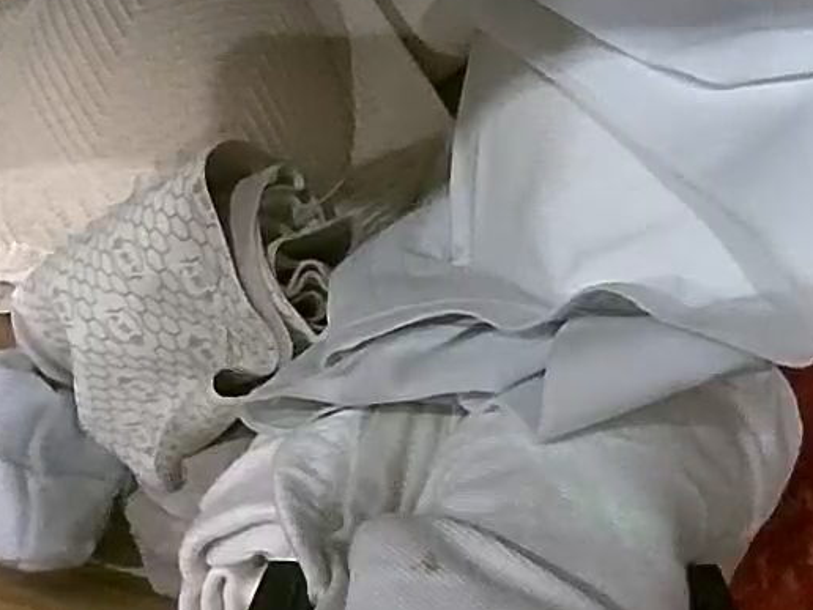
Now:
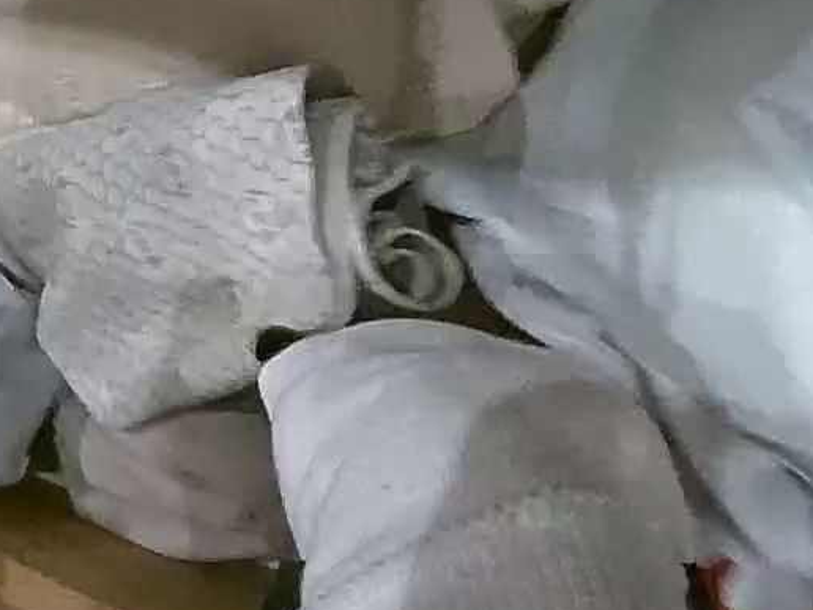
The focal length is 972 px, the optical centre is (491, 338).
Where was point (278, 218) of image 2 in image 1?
[210, 278]
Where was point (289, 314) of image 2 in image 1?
[241, 357]
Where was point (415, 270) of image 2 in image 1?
[318, 297]
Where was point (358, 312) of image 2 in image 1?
[294, 345]
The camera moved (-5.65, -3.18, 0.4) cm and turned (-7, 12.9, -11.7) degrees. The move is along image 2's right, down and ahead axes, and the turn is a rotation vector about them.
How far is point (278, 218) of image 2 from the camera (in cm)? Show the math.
In image 1: (210, 278)
Lens distortion: too large to triangulate
Depth by eye ≈ 17.9 cm
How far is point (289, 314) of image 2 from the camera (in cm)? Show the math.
In image 1: (241, 357)
Lens distortion: small
Without the rotation = (241, 357) rotated by (7, -12.9, 11.7) degrees = (1, 154)
Parallax in x = 1 - 289 = -288 px
Pixels from centre = 1 - 491 = -490 px
Depth = (focal length × move right - pixels from centre × move ahead) / parallax = (972 × (-5.65) - (-490) × 0.4) / (-288) = (-5491.8 - (-196)) / (-288) = -5295.8 / (-288) = 18.4 cm
